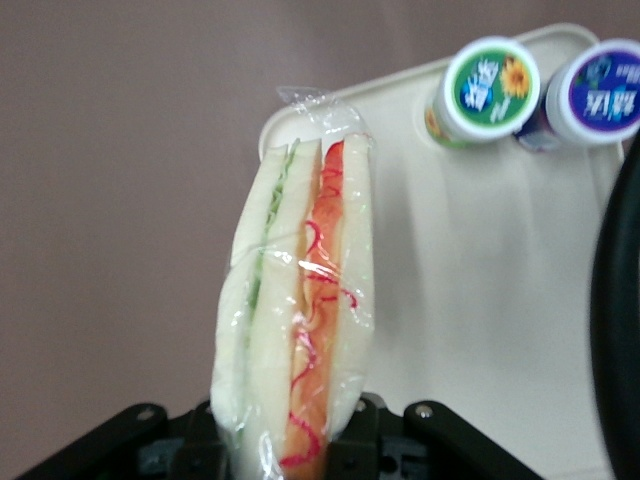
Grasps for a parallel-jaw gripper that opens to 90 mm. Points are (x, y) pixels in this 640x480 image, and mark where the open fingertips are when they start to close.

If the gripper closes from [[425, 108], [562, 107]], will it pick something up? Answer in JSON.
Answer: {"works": false, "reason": "blocked"}

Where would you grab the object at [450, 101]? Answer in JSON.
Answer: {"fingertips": [[441, 51], [506, 149]]}

